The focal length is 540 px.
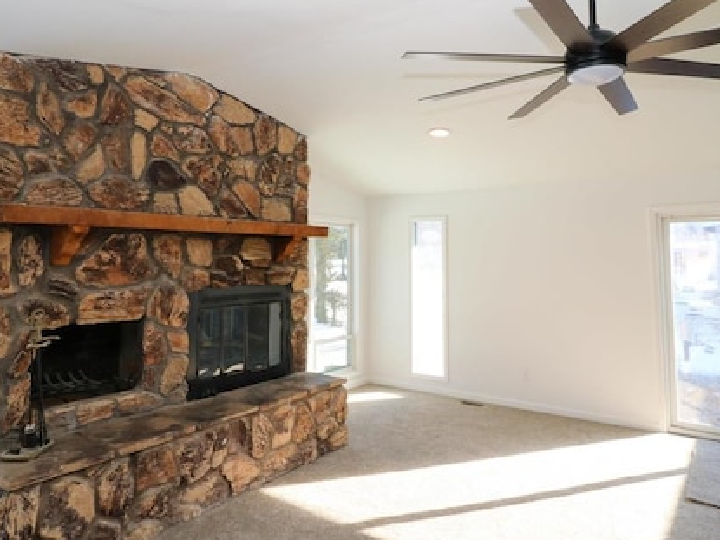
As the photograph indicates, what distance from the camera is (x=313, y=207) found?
558cm

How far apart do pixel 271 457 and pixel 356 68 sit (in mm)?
2601

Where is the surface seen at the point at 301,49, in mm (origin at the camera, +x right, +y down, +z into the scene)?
(-344, -1285, 3041)

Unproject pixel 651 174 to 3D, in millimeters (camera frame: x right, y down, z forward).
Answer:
(2553, -844, 4695)

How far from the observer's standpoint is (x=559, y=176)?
503 cm

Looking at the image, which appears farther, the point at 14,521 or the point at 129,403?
the point at 129,403

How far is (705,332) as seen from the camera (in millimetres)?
4656

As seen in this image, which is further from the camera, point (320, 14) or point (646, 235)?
point (646, 235)

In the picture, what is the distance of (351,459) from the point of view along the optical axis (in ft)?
13.3

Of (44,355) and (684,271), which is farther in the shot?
(684,271)

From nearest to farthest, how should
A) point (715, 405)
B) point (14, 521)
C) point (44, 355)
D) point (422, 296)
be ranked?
1. point (14, 521)
2. point (44, 355)
3. point (715, 405)
4. point (422, 296)

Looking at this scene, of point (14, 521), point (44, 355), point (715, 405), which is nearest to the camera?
point (14, 521)

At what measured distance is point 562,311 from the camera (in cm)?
519

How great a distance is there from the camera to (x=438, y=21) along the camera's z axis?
268 centimetres

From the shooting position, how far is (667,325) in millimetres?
4735

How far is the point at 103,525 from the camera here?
8.88ft

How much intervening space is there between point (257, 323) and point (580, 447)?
8.94 ft

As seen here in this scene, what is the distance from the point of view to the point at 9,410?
9.17 ft

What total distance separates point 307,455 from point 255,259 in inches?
58.7

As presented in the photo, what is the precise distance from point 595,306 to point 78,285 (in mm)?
4271

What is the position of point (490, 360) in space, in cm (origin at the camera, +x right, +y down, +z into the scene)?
(134, 92, 563)

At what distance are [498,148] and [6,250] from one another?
3.65m

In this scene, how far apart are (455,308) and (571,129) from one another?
2383 mm
